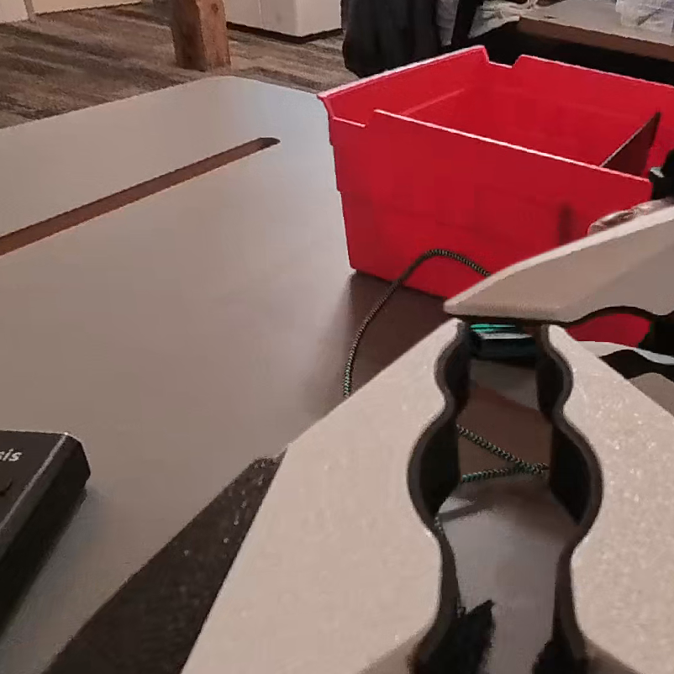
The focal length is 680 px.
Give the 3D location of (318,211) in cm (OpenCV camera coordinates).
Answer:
(-0.5, -8.7, 51.7)

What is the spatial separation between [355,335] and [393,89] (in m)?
0.17

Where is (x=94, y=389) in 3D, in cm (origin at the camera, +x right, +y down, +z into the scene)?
(-10.2, 2.7, 34.2)

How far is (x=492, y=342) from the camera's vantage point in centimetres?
15.2

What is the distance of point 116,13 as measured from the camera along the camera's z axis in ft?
15.81

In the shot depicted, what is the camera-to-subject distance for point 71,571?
25.4 cm

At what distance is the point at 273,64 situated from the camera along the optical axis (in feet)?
13.06

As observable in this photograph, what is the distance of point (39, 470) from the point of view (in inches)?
10.30

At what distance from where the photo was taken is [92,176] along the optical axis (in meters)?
0.56

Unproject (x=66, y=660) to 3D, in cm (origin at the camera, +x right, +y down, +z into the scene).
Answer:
(-2.6, 3.3, 7.4)

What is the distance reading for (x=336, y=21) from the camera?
4745 mm

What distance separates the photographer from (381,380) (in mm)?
114

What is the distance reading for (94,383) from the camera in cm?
34.6
